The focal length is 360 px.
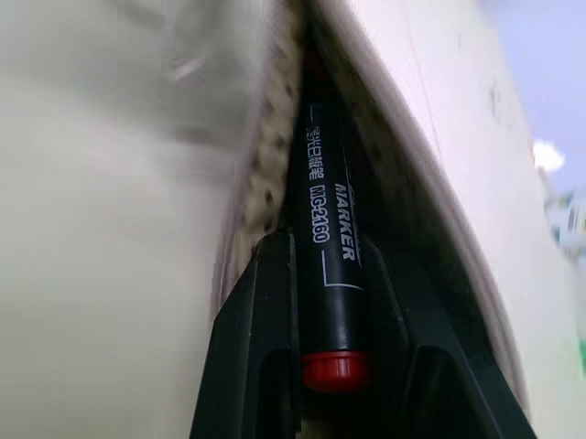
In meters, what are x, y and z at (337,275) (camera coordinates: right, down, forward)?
(0.011, 0.012, 0.078)

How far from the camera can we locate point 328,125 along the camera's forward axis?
10.8cm

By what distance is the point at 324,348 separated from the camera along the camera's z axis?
0.07m

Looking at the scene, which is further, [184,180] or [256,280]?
[184,180]

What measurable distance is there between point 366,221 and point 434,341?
42 millimetres

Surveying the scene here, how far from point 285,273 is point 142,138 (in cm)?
9.9

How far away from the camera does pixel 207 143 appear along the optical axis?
0.528ft

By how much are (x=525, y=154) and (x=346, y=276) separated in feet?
2.06

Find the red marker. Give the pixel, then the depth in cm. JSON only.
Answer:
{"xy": [327, 237], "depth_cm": 8.4}

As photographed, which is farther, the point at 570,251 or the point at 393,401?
the point at 570,251

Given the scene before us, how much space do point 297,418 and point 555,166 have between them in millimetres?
687

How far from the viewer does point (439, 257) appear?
0.269ft

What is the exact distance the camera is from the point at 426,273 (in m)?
0.07

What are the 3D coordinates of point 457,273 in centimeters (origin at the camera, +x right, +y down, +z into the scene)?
(3.7, 1.2, 7.8)

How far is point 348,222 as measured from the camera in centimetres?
8.7

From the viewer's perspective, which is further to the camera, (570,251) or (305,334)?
(570,251)

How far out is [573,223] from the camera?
0.51 metres

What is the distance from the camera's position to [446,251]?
3.25 inches
